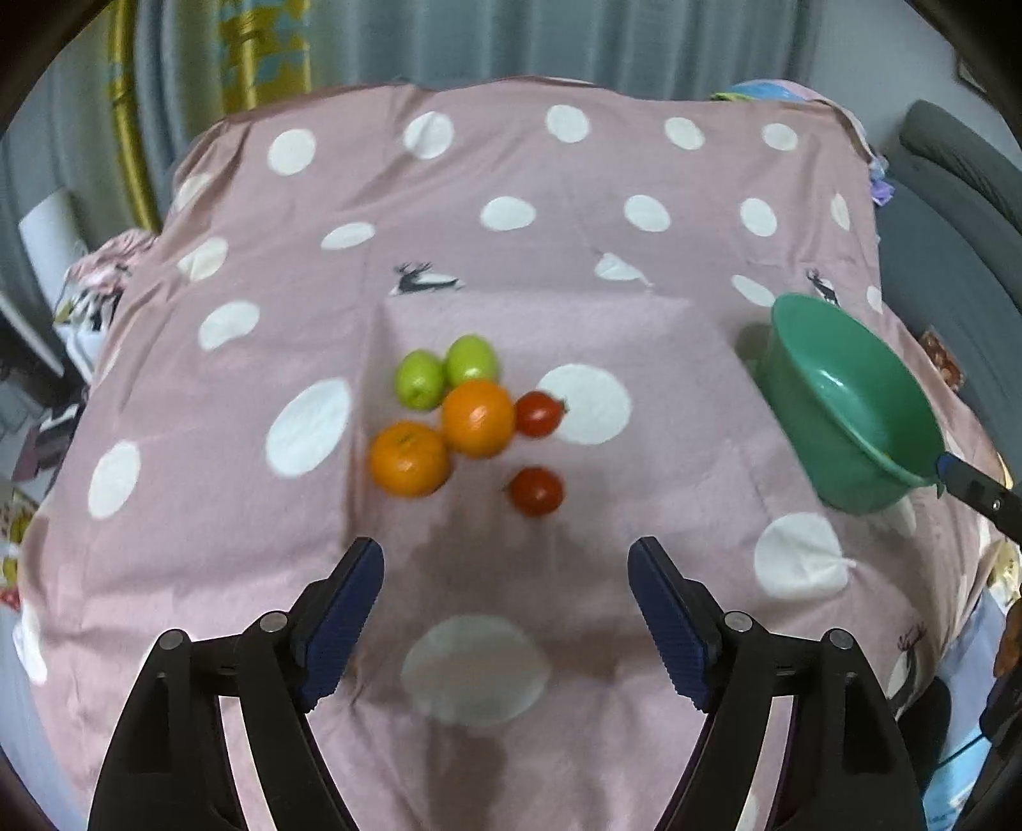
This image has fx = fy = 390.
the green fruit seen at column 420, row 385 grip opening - 0.03 meters.
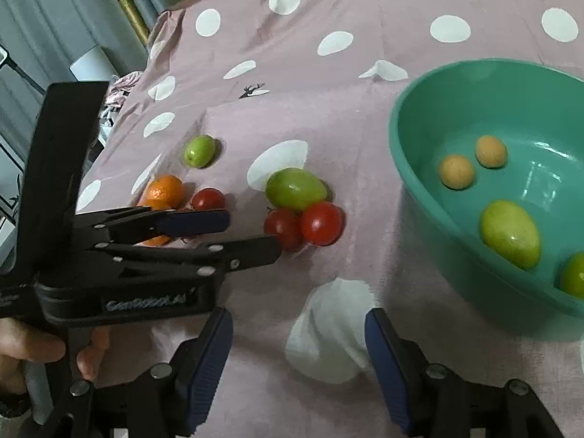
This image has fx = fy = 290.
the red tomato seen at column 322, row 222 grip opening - 0.03 meters.
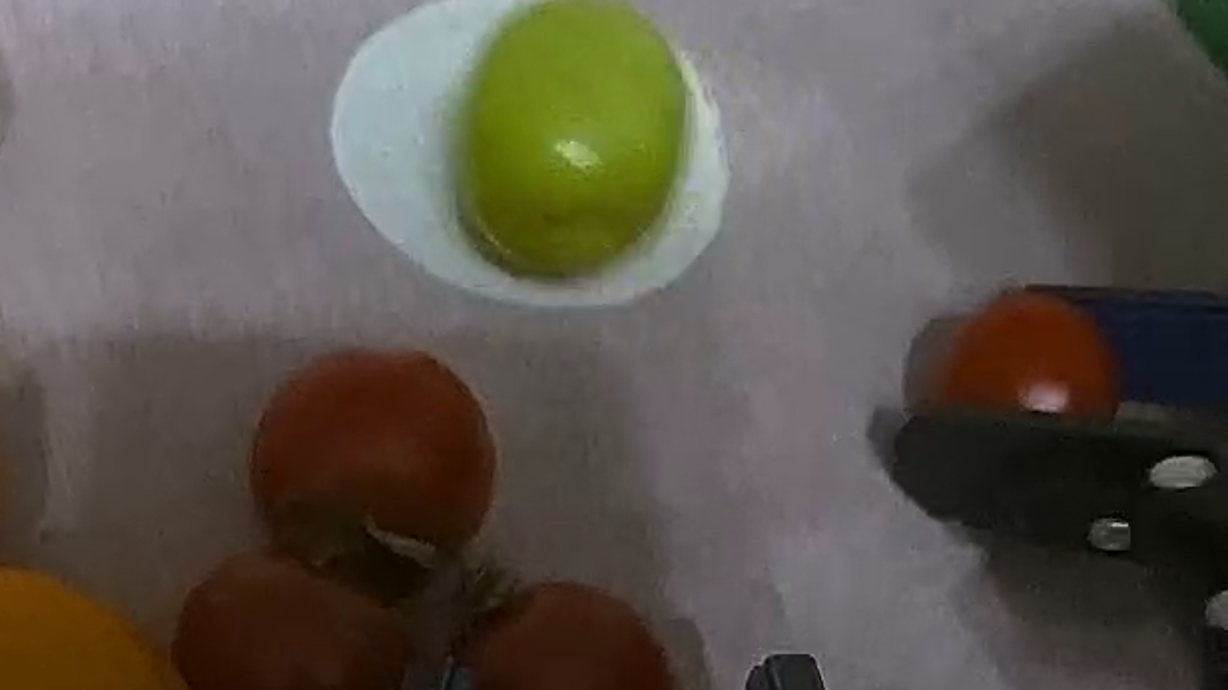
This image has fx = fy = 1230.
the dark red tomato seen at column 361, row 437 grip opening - 0.03 meters.
